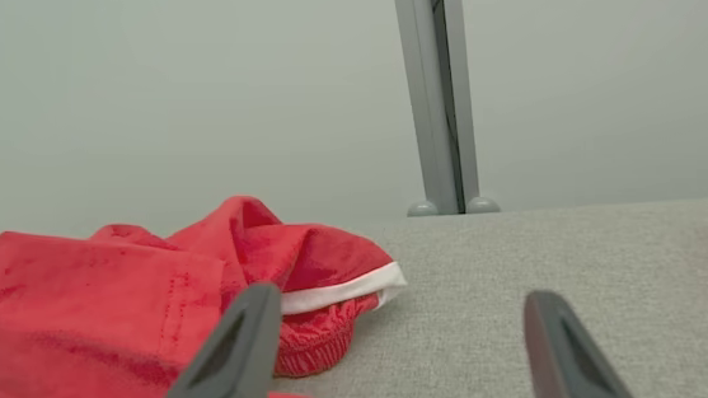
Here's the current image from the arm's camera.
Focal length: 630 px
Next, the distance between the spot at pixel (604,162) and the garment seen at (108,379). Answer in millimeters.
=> 587 mm
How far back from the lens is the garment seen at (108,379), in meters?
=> 0.198 m
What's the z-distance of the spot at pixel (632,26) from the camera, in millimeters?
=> 598 mm
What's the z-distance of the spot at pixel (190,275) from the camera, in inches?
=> 9.0 in
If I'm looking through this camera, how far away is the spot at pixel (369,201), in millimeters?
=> 752 mm
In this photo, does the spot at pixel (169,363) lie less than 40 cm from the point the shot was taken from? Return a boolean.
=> True
